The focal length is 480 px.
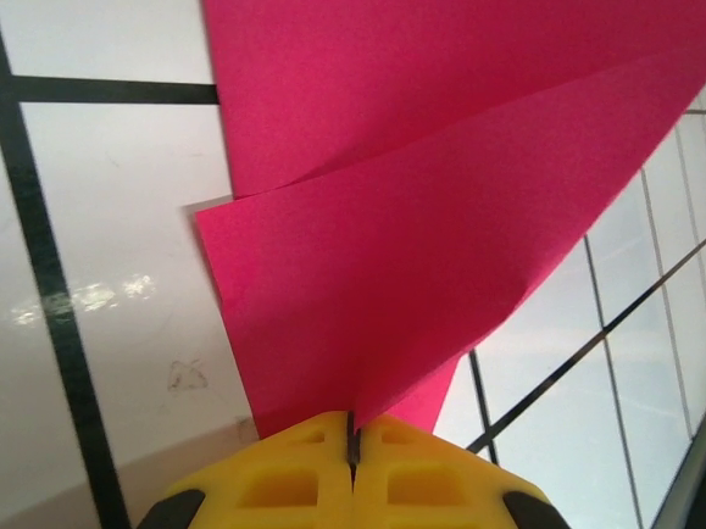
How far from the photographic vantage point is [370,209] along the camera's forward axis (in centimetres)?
9.5

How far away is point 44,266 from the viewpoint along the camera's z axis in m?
0.070

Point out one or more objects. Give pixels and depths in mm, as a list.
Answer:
- pink paper (446, 248): 90 mm

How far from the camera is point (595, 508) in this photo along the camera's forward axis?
19.0 centimetres

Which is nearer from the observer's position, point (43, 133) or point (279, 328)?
point (43, 133)

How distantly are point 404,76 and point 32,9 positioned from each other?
66mm

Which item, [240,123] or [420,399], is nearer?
[240,123]

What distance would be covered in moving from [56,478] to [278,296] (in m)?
0.045

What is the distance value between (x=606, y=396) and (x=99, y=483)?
202 mm

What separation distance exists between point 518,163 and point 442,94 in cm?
2.7

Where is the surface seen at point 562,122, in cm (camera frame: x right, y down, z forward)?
(3.4, -2.3, 7.8)

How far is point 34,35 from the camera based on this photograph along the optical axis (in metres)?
0.072

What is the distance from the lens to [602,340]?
21.2 cm

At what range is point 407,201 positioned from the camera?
0.092m

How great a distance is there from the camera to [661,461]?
250 millimetres

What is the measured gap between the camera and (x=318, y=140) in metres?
0.100

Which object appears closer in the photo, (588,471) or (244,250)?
(244,250)

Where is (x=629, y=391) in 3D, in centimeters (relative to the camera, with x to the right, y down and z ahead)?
(13.1, 6.0, 22.8)
